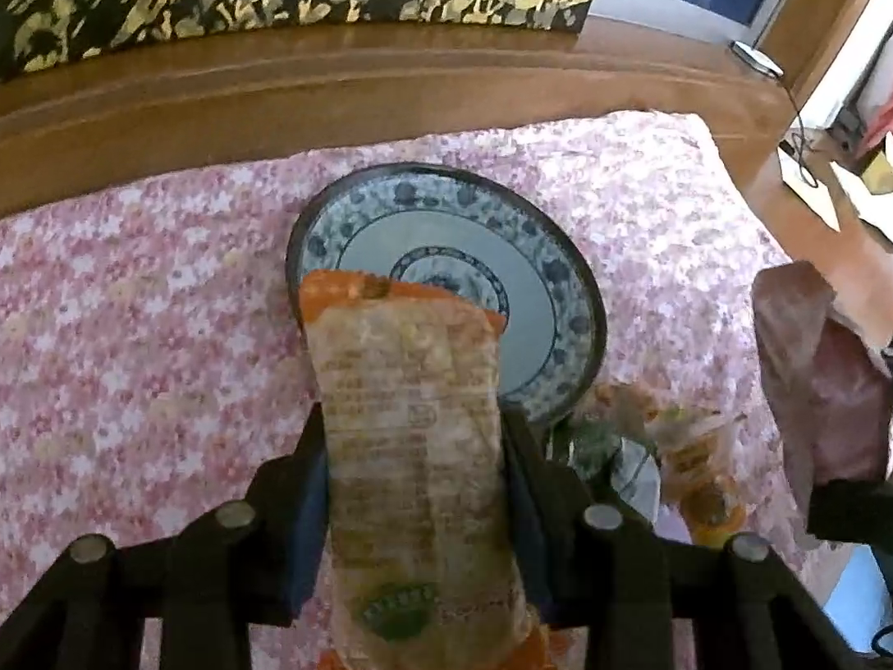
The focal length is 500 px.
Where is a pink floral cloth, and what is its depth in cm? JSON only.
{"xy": [98, 361], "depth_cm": 19.4}
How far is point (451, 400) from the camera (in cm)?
10.6
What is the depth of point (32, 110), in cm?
18.0
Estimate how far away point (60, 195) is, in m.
0.210
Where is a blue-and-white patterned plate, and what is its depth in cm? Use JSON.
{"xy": [450, 228], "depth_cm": 29.8}
